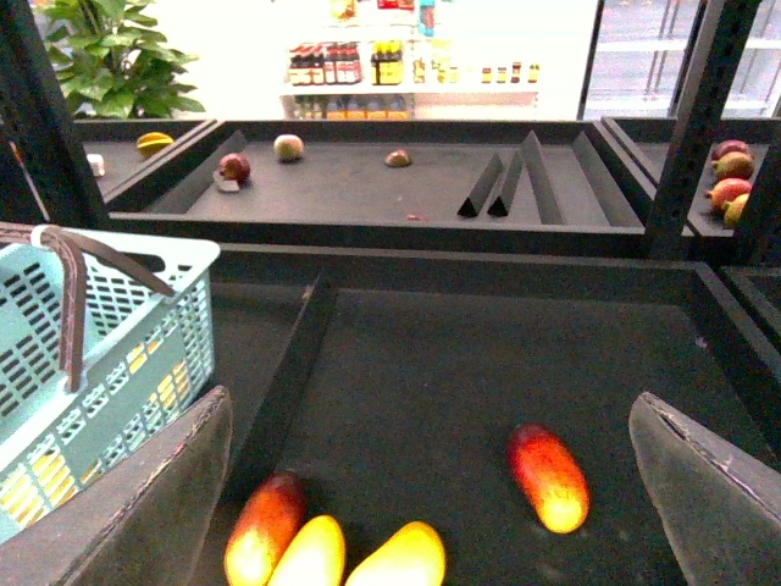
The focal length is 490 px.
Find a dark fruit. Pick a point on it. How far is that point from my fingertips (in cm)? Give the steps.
Where the fingertips would meet: at (429, 408), depth: about 10.0 cm
Dark fruit: at (234, 165), depth: about 127.4 cm
Ahead = object depth - fingertip depth = 127.4 - 10.0 = 117.4 cm
Right of the fingertips: about -41.8 cm
Down from the fingertips: about -37.4 cm
Straight-line distance = sqrt(ahead^2 + right^2 + down^2) = sqrt(117.4^2 + (-41.8)^2 + (-37.4)^2) = 130.1 cm
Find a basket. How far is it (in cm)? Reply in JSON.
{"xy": [106, 344], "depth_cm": 42.5}
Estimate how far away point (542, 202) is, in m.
1.12
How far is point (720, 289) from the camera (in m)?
0.72
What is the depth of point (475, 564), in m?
0.46
